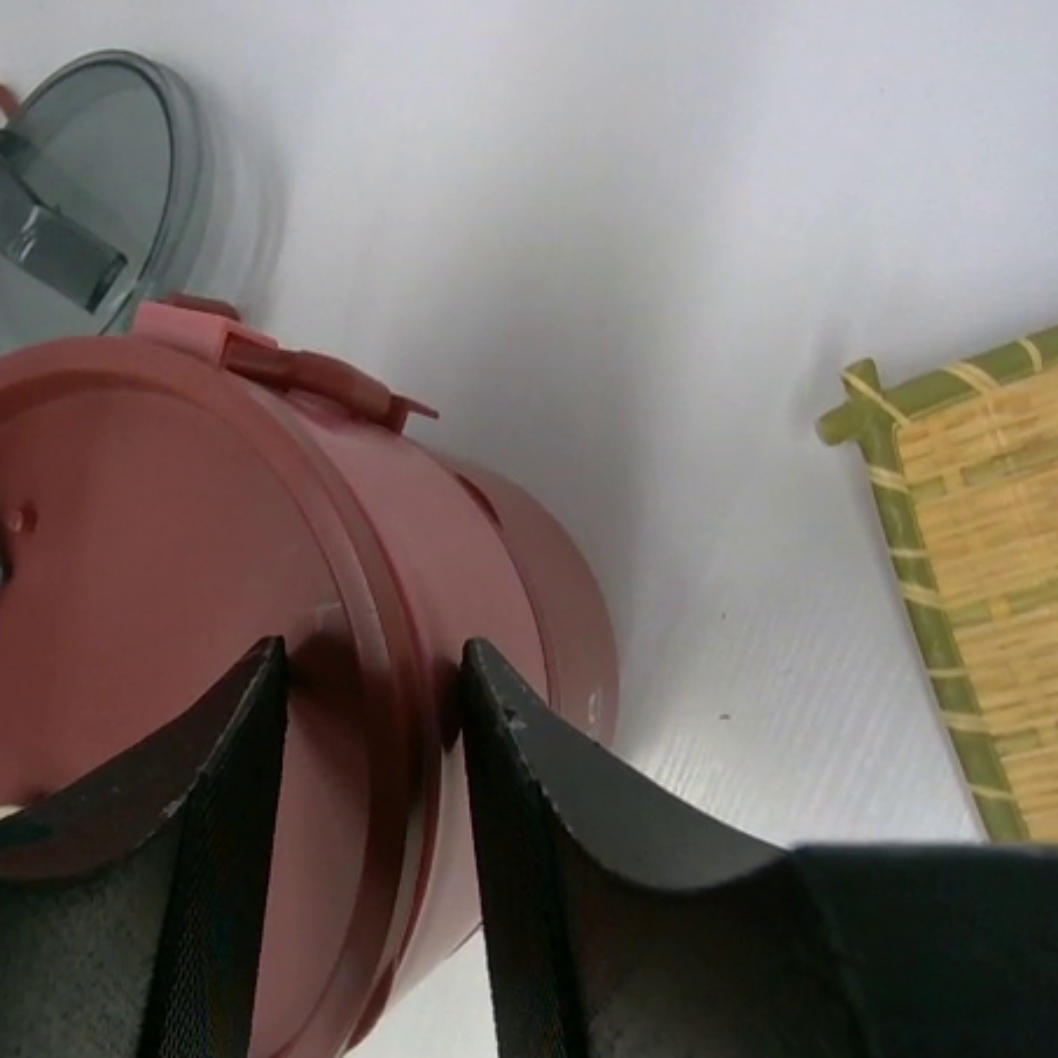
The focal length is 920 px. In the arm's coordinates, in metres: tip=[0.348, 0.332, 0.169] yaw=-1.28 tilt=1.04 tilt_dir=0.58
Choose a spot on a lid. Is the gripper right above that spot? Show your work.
Lid: at (85, 195)
Going straight down, the gripper lands at: (371, 654)
Error right in the picture ≈ -0.185 m
Error up in the picture ≈ 0.170 m
Picture right, in the arm's axes = (cos(yaw), sin(yaw)) = (cos(-1.28), sin(-1.28)) = (0.287, -0.958)
Picture up, in the arm's axes = (-sin(yaw), cos(yaw)) = (0.958, 0.287)
Move = error right * picture right + error up * picture up = -0.185 * (0.287, -0.958) + 0.170 * (0.958, 0.287) = (0.110, 0.226) m
Goal = tip + move = (0.348, 0.332) + (0.110, 0.226) = (0.458, 0.558) m
Length of the move = sqrt(0.110^2 + 0.226^2) = 0.251 m
Lined up (within 0.02 m)? 0.251 >= 0.02, so no
